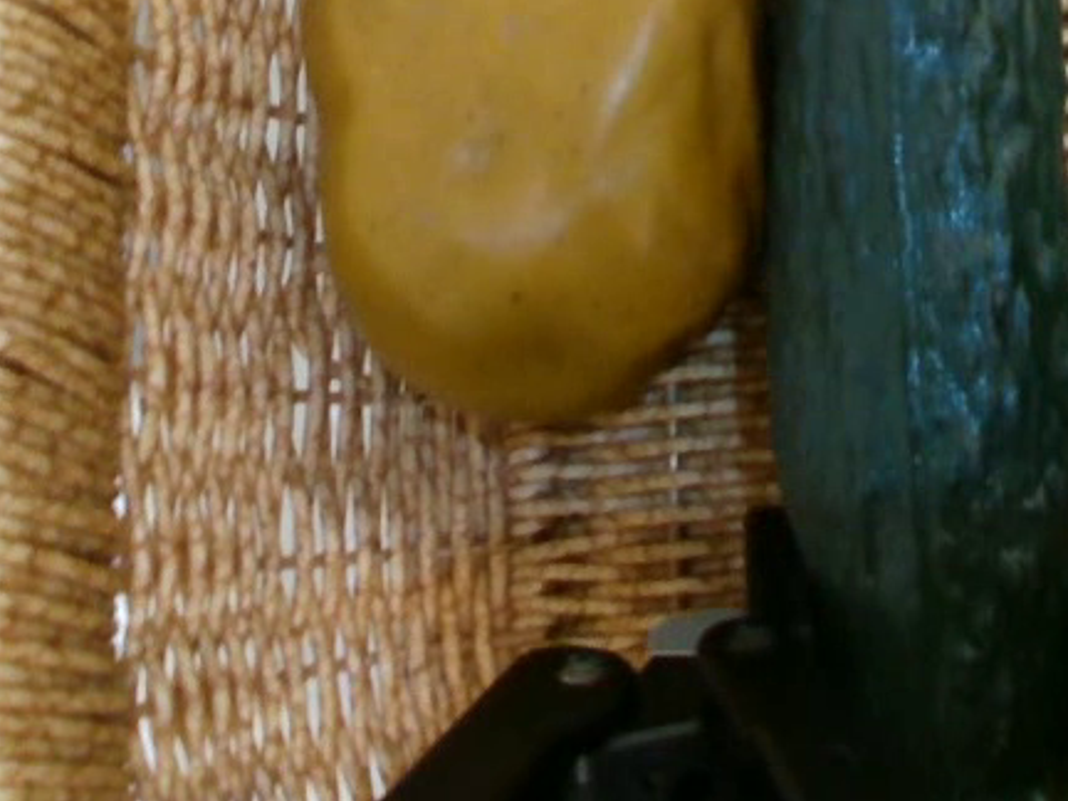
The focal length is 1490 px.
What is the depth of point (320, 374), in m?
0.213
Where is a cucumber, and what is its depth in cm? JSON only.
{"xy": [918, 231], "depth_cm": 15.3}
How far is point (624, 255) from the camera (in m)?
0.172
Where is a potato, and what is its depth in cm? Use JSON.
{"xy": [527, 85], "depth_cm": 17.0}
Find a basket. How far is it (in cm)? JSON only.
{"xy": [228, 557], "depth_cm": 19.9}
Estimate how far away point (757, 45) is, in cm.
17.6
